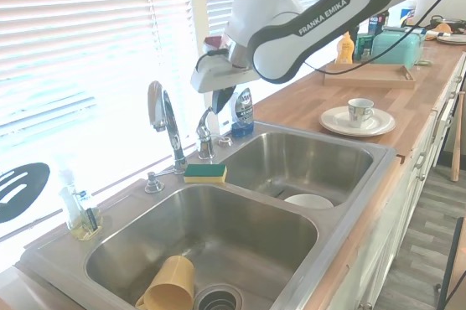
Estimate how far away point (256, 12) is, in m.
0.60
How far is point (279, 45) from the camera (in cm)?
54.5
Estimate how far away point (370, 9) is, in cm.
48.8
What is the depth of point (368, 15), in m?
0.49
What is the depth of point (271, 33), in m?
0.54
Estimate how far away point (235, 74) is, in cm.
74.0
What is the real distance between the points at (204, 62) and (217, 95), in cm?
12.8
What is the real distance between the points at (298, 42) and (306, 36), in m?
0.01
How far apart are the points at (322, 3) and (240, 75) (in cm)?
29.5
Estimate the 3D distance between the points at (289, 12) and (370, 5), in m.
0.17
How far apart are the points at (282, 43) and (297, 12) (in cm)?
10.8
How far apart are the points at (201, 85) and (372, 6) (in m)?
0.36
